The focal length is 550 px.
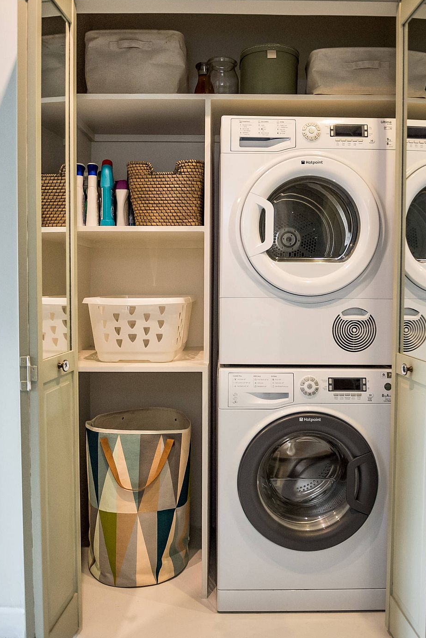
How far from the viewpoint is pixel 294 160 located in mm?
1872

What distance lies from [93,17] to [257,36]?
739 millimetres

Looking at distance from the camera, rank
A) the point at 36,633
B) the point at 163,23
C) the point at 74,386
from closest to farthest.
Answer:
the point at 36,633
the point at 74,386
the point at 163,23

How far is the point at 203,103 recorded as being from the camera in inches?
81.3

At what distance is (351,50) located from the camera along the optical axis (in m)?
1.99

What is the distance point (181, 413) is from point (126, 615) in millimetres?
821

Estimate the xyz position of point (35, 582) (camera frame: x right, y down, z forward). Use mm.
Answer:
(-488, 727, 1542)

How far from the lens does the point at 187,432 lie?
222 cm

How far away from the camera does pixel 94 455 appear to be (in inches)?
85.3

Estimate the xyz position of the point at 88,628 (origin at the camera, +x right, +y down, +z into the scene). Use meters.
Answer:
(-0.42, 1.05, 1.90)

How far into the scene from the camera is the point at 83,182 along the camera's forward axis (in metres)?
2.15

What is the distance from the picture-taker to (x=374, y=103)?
1999 mm

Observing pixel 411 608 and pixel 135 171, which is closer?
pixel 411 608

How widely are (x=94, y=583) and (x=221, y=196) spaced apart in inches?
62.1

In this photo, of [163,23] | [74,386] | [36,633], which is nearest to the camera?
[36,633]

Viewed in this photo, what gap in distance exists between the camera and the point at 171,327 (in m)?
2.12

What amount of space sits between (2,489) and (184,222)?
115cm

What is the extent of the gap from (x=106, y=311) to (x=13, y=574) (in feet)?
3.15

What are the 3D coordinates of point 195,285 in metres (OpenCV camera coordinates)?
(-0.08, -0.16, 2.60)

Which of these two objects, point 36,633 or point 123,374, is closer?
point 36,633

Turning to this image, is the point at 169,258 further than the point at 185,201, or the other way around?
the point at 169,258

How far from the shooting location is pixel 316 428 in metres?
1.93

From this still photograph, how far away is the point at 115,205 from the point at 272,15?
1152mm
